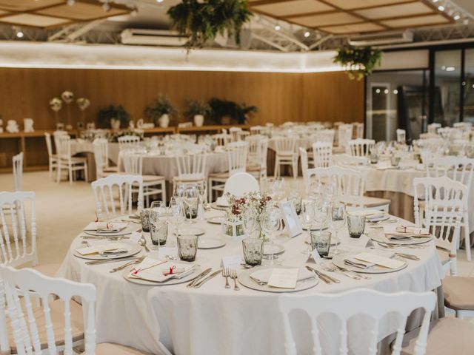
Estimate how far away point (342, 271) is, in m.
2.572
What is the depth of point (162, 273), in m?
2.453
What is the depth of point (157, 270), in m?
2.553
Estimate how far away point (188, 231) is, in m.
3.332
